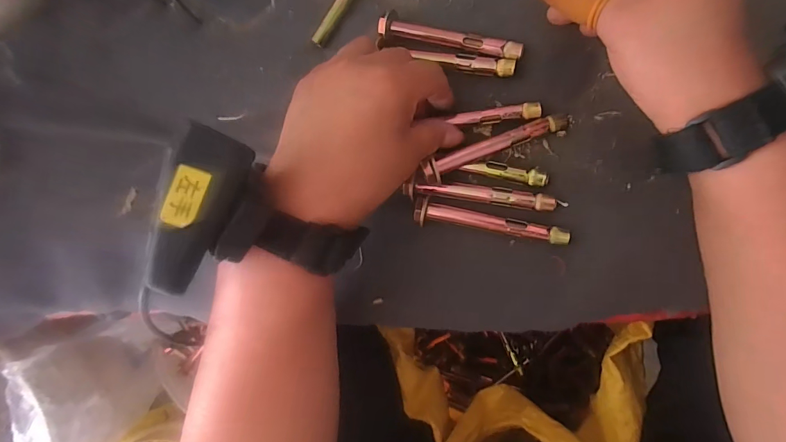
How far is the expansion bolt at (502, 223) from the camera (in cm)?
26.1
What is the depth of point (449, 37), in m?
0.27
